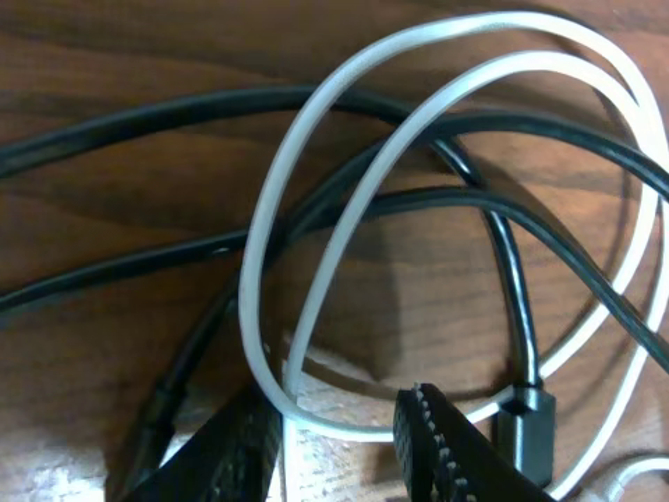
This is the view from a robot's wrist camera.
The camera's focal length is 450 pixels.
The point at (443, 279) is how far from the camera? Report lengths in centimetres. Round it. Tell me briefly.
Maybe 11 cm.

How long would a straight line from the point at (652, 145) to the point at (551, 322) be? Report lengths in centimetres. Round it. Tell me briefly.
approx 5 cm

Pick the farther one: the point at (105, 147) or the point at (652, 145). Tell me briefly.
The point at (652, 145) is deeper.

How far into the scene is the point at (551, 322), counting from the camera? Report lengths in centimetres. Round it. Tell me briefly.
Roughly 12 cm from the viewpoint.

